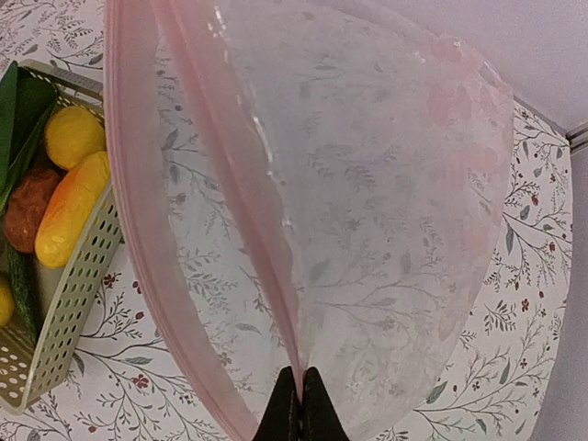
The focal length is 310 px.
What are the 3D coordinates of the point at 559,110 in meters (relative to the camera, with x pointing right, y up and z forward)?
(0.468, 0.192, 0.396)

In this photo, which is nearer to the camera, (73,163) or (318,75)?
(73,163)

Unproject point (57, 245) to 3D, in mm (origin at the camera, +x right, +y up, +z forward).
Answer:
(-196, -22, 206)

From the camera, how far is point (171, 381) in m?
0.255

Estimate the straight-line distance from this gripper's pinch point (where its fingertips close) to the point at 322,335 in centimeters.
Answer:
20.1

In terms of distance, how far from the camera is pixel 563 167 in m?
0.386

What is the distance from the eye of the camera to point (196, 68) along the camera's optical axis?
321 millimetres

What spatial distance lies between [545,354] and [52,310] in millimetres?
560

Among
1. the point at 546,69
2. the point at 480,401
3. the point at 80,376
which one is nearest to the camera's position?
the point at 80,376

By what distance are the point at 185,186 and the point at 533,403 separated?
0.527m

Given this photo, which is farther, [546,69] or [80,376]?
[546,69]

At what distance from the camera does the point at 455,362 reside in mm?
295

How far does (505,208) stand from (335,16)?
34.8cm

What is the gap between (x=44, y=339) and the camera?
0.571 feet

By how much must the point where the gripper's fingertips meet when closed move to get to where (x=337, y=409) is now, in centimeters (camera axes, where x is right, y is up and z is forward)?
(4.0, -13.6, 17.6)

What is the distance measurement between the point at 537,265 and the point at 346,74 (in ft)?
1.183

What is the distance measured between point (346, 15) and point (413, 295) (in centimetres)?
37.9

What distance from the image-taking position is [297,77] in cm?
34.4

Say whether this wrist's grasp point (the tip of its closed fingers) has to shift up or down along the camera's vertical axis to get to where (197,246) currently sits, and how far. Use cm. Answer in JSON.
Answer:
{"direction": "up", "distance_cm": 2.6}

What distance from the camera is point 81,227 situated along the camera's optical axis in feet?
0.708

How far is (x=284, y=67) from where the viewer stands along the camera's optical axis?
13.58 inches

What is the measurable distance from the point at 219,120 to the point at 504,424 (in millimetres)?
514

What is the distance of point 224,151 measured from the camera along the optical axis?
30.4 centimetres

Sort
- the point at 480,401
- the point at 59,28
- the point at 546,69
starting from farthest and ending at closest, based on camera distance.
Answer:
the point at 546,69, the point at 59,28, the point at 480,401

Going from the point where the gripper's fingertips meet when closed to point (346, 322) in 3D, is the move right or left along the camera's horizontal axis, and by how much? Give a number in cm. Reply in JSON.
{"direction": "right", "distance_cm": 4.8}

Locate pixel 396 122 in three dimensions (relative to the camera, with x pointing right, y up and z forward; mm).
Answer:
(120, 114, 347)
